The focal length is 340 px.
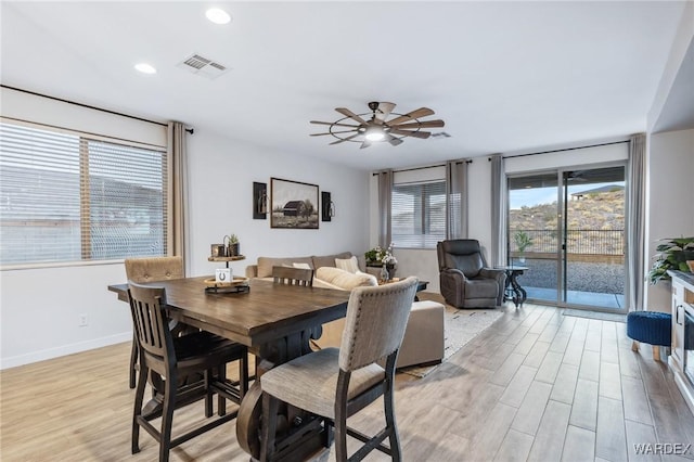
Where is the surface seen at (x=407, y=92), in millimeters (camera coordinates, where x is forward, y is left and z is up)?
(3186, -569, 1306)

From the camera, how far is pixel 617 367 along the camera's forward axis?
303 cm

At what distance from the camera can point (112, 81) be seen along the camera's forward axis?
2990mm

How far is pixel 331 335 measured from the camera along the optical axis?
3.09 metres

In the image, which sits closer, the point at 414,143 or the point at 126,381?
the point at 126,381

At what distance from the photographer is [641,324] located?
315 centimetres

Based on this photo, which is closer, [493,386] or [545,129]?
[493,386]

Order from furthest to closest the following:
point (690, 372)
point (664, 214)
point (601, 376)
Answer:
1. point (664, 214)
2. point (601, 376)
3. point (690, 372)

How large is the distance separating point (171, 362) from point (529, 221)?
5.74 meters

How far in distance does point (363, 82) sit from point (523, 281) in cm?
470

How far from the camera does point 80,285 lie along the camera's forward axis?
137 inches

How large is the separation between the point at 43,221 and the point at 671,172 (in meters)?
6.35

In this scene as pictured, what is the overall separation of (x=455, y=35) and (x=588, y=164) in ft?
13.7

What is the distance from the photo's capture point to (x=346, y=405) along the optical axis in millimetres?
1386

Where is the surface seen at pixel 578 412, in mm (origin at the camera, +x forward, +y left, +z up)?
(2281, -1566, -1229)

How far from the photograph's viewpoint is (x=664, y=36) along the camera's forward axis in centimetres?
228

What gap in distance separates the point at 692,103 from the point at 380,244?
5031 mm

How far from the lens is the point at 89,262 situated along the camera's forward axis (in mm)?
3521

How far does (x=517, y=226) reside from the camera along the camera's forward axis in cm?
586

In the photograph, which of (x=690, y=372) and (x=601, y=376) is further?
(x=601, y=376)

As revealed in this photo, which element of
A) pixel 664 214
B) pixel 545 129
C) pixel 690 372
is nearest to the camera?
pixel 690 372

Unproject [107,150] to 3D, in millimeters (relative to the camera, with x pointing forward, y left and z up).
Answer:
(3689, 2617, 884)

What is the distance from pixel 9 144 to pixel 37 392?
218 cm
